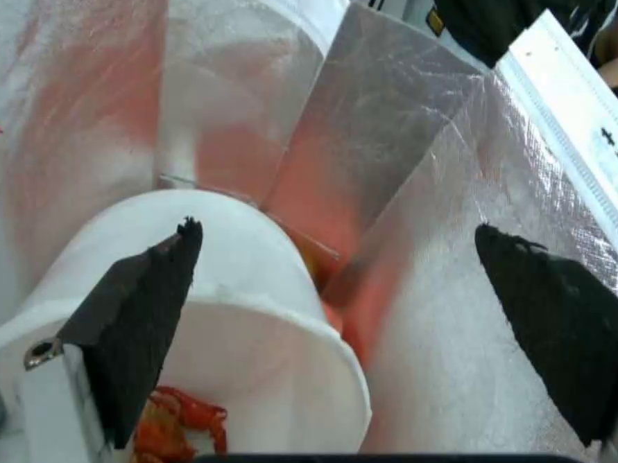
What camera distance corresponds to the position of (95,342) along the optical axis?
70 millimetres

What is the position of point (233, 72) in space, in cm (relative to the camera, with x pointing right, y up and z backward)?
(-4.8, 7.6, -21.5)

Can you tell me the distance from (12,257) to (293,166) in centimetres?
18.7

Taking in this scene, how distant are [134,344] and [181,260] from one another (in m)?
0.03

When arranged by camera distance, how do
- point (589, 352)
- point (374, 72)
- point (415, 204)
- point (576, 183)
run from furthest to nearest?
point (415, 204) > point (374, 72) > point (576, 183) > point (589, 352)

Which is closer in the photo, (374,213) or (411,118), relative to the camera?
(411,118)

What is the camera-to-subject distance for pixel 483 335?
0.21 metres

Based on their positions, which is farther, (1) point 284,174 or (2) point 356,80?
(1) point 284,174

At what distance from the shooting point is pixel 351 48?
20.3 cm

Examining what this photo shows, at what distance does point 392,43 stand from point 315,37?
0.151ft

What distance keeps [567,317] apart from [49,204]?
0.27m

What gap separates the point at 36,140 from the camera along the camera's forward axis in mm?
190

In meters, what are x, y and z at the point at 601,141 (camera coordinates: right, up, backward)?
(0.153, 0.036, -0.172)

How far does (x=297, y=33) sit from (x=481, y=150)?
0.418 ft

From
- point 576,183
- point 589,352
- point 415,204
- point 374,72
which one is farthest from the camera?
point 415,204

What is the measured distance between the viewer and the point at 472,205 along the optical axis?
223mm

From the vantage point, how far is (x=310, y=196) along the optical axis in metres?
0.29

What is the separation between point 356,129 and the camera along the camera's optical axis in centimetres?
24.1

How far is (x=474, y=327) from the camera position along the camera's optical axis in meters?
0.22

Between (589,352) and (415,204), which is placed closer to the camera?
(589,352)

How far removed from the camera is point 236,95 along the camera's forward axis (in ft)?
0.75

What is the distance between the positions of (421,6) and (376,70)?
70.7cm

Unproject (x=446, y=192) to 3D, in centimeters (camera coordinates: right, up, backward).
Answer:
(9.8, 2.1, -23.8)
